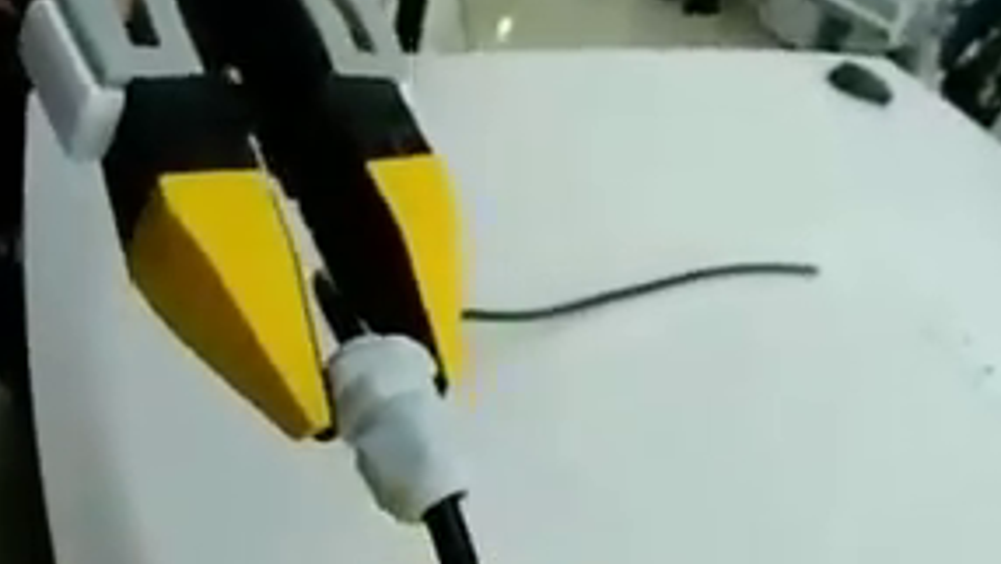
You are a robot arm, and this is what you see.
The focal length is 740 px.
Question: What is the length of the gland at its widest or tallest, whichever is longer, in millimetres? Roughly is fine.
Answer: 32mm

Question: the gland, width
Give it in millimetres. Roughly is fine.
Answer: 18mm

